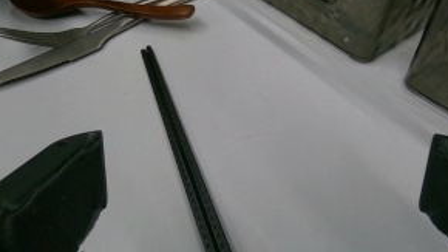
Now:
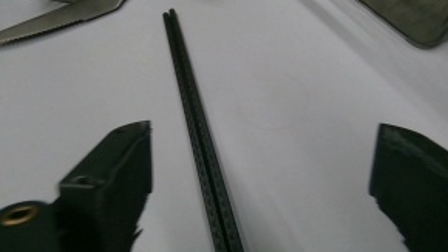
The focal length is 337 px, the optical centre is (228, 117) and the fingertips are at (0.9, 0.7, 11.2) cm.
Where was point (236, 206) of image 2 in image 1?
[221, 212]
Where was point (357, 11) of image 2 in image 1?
[307, 37]
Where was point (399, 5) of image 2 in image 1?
[339, 29]
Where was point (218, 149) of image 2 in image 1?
[198, 158]
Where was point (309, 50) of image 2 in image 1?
[270, 71]
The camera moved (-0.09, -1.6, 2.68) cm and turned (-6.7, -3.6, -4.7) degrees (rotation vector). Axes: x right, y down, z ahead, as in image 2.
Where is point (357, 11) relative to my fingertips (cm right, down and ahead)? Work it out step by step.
Match in image 1: (307, 37)
Lens distortion: small
With the camera's turn undone = (307, 37) rotated by (6.7, 3.6, 4.7) degrees = (341, 0)
Disparity in x = 341 − 357 = -16 px
Pixels from centre = 341 − 228 = 113 px
Depth = (focal length × move right − pixels from centre × move ahead) ÷ disparity = (337 × (-0.09) − 113 × 2.68) ÷ (-16) = (-30.33 − 302.84) ÷ (-16) = -333.17 ÷ (-16) = 20.8 cm
Right of the camera = (x − centre x) × depth ÷ focal length = (357 − 228) × 20.8 ÷ 337 = 8.0 cm
Down from the camera = (y − centre y) × depth ÷ focal length = (11 − 117) × 20.8 ÷ 337 = -6.5 cm
Offset = (right, down, depth) − fingertips = (8.0, -6.5, 20.8) − (0.9, 0.7, 11.2) = (7.1, -7.2, 9.6) cm
Between the fingers? no
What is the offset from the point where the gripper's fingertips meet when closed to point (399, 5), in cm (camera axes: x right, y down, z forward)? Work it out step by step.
Match in image 1: (339, 29)
Lens distortion: small
With the camera's turn undone = (339, 29) rotated by (6.7, 3.6, 4.7) degrees = (377, -6)
Disparity in x = 377 − 399 = -22 px
Pixels from centre = 377 − 228 = 149 px
Depth = (focal length × move right − pixels from centre × move ahead) ÷ disparity = (337 × (-0.09) − 149 × 2.68) ÷ (-22) = (-30.33 − 399.32) ÷ (-22) = -429.65 ÷ (-22) = 19.5 cm
Right of the camera = (x − centre x) × depth ÷ focal length = (399 − 228) × 19.5 ÷ 337 = 9.9 cm
Down from the camera = (y − centre y) × depth ÷ focal length = (5 − 117) × 19.5 ÷ 337 = -6.5 cm
Offset = (right, down, depth) − fingertips = (9.9, -6.5, 19.5) − (0.9, 0.7, 11.2) = (9.0, -7.2, 8.3) cm
Between the fingers? no
